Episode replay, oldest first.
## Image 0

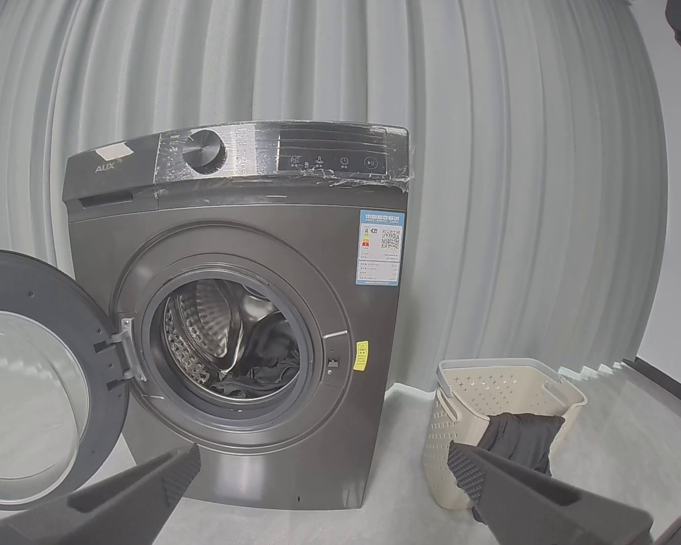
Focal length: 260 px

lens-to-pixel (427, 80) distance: 36.1 in
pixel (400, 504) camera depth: 21.6 in
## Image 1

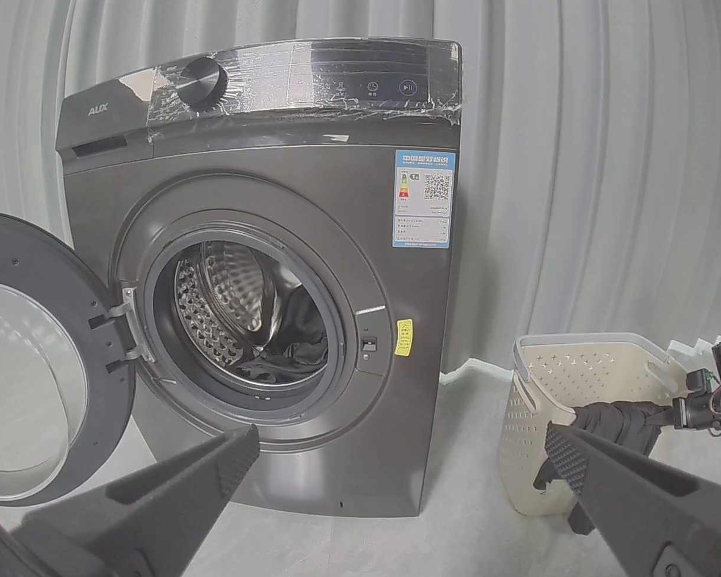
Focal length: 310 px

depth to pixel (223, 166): 13.3 in
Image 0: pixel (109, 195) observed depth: 13.5 in
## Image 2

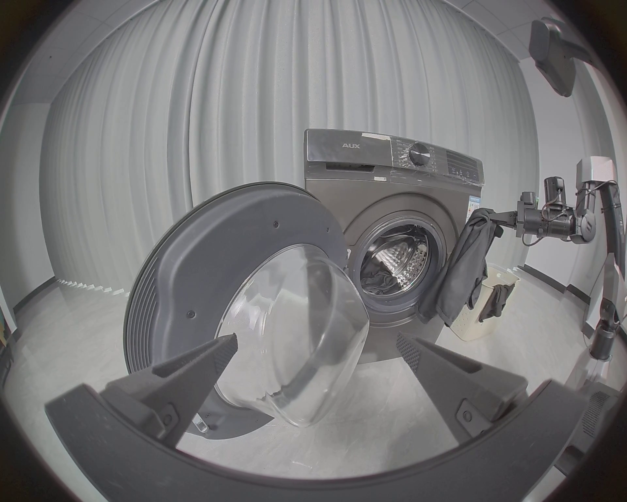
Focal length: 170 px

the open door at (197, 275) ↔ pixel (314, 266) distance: 6.1 in
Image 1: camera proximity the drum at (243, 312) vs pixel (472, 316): The drum at (243, 312)
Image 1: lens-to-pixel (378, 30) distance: 27.4 in
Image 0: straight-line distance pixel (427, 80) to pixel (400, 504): 56.6 in
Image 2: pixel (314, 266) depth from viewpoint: 9.7 in
